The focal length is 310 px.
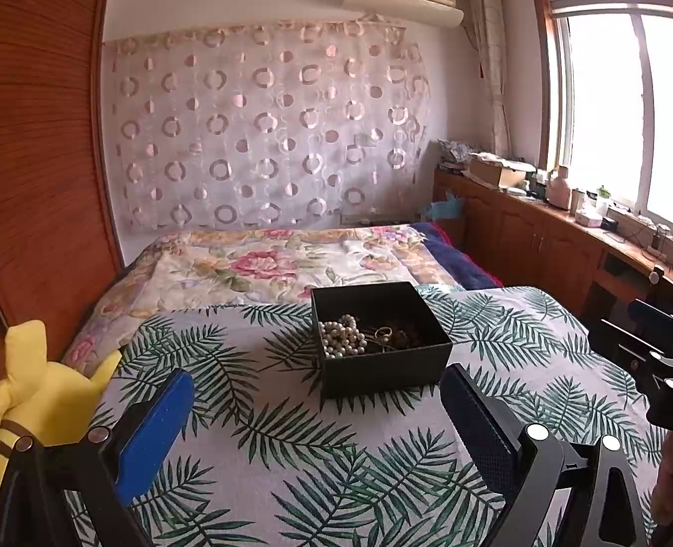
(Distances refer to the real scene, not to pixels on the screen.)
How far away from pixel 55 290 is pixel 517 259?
2.081 metres

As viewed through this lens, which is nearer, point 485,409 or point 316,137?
point 485,409

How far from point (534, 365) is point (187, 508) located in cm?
40.9

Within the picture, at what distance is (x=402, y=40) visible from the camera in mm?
1736

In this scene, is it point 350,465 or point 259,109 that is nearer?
point 350,465

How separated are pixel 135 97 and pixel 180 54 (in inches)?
16.92

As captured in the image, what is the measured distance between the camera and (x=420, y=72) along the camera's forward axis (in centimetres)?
187.3

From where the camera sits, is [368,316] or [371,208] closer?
[368,316]

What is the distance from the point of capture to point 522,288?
1.632 ft

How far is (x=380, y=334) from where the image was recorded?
35.1 cm

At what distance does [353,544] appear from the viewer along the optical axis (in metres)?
0.157

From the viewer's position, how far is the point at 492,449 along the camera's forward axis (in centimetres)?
6.7

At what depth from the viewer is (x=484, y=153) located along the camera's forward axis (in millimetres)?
1778

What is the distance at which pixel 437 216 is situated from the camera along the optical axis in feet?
6.270

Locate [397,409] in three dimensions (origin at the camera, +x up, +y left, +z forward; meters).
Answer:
(-0.133, -0.061, 0.278)

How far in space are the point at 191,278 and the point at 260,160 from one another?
1.195 m

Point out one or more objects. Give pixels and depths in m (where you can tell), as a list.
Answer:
- floral bedspread (279, 262): 1.231 m
- leaf-print cloth (268, 466): 0.217 m
- wooden wardrobe (20, 167)
- yellow plush toy (35, 416)
- gold ring (384, 332)
- white pearl string (344, 336)

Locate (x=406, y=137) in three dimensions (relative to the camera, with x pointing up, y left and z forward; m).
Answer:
(1.001, -0.523, 2.076)
